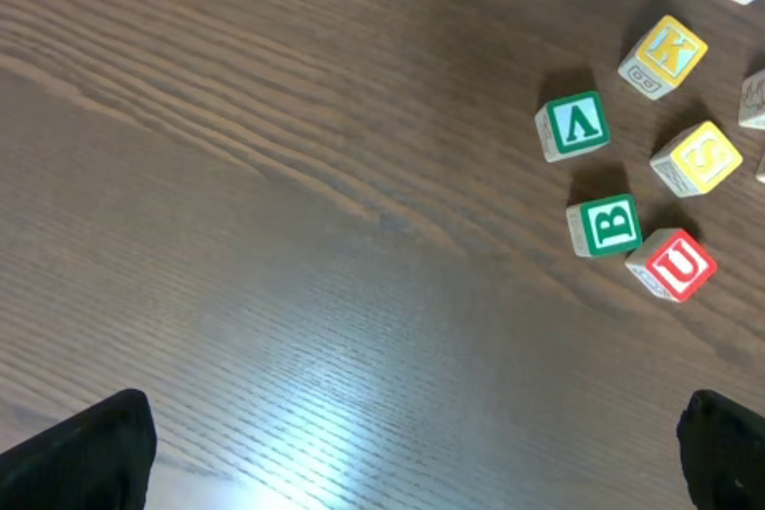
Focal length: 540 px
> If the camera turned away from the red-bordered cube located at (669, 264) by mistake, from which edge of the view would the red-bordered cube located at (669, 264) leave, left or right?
Right.
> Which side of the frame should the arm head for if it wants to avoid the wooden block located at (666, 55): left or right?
Left.
